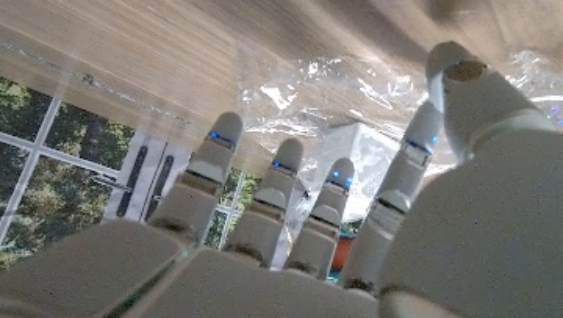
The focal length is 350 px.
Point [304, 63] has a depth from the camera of 203 mm.
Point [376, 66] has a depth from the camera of 175 mm.
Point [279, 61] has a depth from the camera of 212 mm.
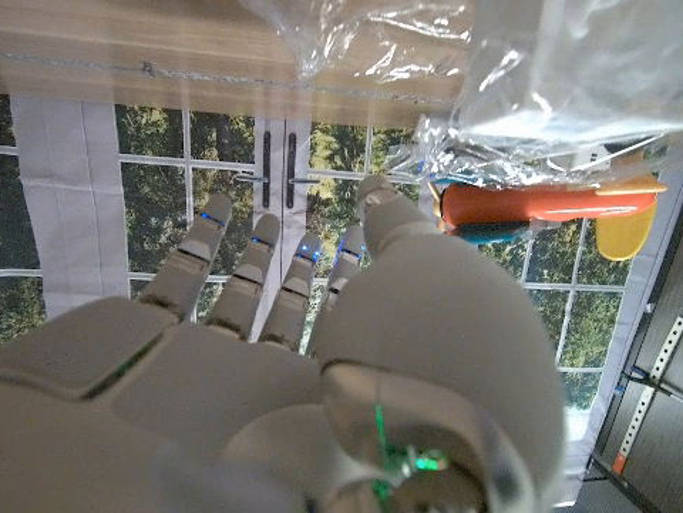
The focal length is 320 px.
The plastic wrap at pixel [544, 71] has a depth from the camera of 99 mm.
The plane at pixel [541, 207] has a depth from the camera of 433 mm.
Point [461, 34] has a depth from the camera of 186 mm.
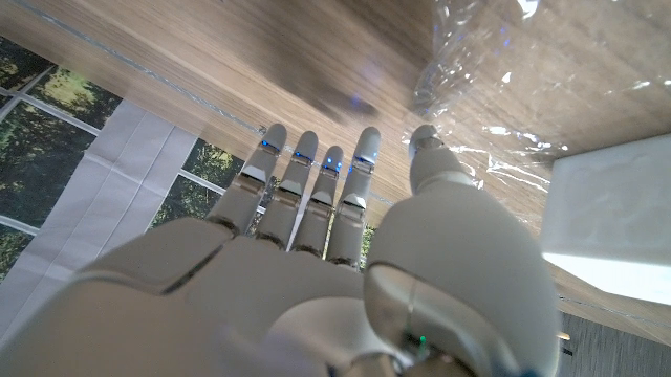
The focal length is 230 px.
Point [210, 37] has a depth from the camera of 166 mm.
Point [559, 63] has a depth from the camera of 89 mm.
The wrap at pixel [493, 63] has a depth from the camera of 100 mm.
